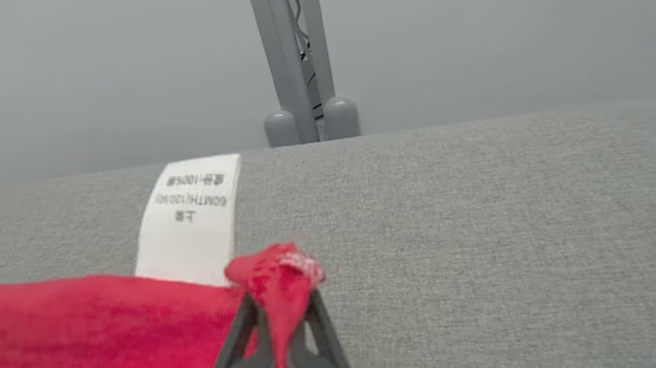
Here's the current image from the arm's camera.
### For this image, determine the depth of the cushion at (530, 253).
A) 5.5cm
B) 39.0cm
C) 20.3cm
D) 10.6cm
C) 20.3cm

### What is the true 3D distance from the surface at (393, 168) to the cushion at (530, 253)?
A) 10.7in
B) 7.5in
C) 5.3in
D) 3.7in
D) 3.7in

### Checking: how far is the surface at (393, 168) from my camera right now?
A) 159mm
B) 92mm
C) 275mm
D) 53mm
C) 275mm

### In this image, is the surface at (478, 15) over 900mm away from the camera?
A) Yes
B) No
B) No

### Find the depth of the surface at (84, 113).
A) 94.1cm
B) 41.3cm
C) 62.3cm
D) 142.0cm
C) 62.3cm

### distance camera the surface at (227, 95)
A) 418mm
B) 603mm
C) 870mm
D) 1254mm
B) 603mm

